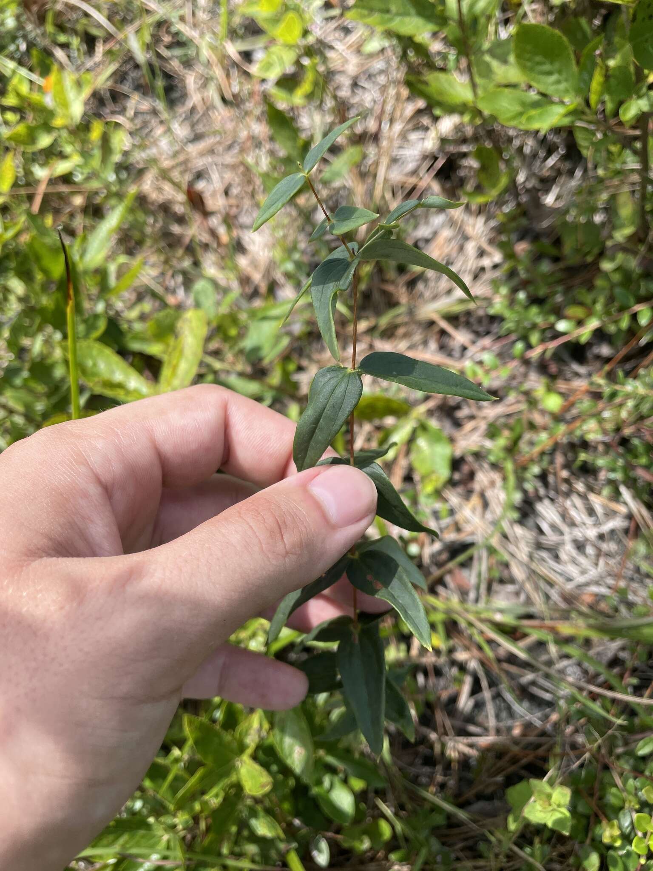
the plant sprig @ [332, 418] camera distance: 9.0 in.
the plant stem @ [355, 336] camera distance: 9.4 in.
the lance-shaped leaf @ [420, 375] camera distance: 9.0 in.
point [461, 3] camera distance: 12.9 in.
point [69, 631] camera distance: 9.0 in.
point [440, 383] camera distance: 8.9 in.
